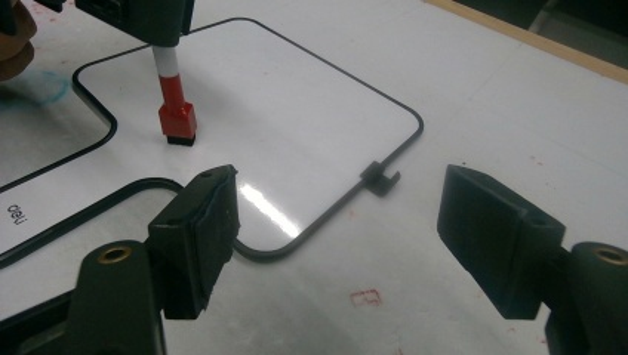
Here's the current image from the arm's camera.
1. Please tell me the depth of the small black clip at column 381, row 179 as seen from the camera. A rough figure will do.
That's 19cm.
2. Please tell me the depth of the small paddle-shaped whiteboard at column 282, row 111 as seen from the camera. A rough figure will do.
That's 22cm.
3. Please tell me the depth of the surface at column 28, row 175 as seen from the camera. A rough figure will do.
That's 16cm.
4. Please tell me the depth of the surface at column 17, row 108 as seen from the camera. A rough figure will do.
That's 20cm.
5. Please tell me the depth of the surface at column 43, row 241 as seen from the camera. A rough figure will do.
That's 14cm.
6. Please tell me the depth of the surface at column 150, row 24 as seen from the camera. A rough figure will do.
That's 12cm.
